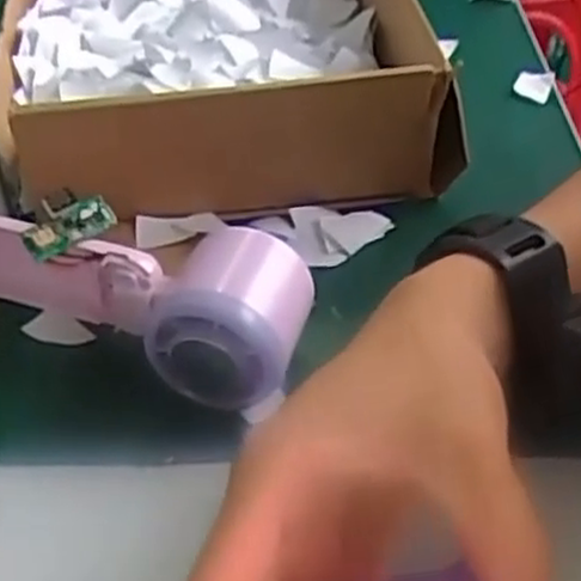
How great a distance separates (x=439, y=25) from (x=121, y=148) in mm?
293

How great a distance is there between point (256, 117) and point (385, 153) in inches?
2.74

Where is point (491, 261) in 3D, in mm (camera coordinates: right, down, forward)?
(66, -9, 303)

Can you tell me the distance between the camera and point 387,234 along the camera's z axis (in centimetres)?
45.0

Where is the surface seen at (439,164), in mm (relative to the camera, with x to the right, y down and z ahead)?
(74, -63, 463)

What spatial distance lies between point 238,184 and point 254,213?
20 millimetres

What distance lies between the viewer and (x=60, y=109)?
1.322 ft

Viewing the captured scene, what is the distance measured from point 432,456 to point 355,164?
24.4 cm

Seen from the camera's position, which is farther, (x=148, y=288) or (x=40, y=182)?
(x=40, y=182)

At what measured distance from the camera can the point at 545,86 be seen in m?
0.562

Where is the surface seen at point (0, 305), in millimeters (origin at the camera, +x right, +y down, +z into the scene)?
(-131, 7, 411)

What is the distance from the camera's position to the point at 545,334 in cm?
31.6

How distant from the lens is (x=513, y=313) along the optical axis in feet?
1.013

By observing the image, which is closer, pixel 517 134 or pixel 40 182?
pixel 40 182

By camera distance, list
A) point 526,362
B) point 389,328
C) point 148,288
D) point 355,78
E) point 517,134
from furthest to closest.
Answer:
point 517,134 > point 355,78 > point 148,288 > point 526,362 > point 389,328

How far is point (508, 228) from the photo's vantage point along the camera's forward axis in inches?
12.76

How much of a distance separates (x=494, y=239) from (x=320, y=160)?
146mm

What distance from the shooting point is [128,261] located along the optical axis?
0.366 meters

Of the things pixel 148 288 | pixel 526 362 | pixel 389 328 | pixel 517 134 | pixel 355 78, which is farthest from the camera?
pixel 517 134

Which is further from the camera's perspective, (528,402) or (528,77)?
(528,77)

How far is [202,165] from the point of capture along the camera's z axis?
43.4cm

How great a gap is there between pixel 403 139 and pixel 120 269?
0.523 ft

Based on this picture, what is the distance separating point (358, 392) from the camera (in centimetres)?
24.0
